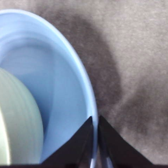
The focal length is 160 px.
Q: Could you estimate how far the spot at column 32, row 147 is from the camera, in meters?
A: It's 0.119 m away.
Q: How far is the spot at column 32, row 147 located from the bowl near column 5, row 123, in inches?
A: The distance is about 1.2 in.
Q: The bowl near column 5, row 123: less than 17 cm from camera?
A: yes
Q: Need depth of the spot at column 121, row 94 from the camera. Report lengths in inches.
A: 4.9 in, roughly.
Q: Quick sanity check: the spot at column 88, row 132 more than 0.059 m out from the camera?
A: yes
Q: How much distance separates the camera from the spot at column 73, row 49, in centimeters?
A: Depth: 12.2 cm.
